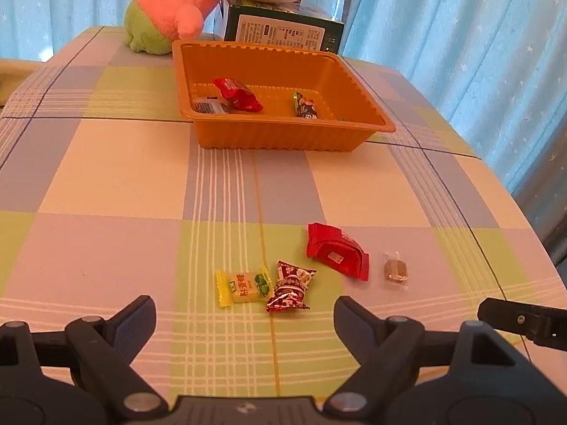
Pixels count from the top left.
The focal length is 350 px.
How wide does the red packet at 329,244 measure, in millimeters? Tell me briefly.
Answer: Width-wise, the red packet at 329,244 comes in at 32 millimeters.
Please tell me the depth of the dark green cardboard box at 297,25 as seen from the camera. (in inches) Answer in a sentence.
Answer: The camera is separated from the dark green cardboard box at 297,25 by 20.6 inches.
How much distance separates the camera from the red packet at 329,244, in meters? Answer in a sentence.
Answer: The camera is separated from the red packet at 329,244 by 0.302 meters.
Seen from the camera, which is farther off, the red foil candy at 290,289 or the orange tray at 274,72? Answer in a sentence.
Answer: Between the red foil candy at 290,289 and the orange tray at 274,72, the greater distance from the camera belongs to the orange tray.
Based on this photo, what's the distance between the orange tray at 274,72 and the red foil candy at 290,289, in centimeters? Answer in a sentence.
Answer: The Euclidean distance from the orange tray at 274,72 to the red foil candy at 290,289 measures 37.6 centimeters.
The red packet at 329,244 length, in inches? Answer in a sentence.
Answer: The overall length of the red packet at 329,244 works out to 2.5 inches.
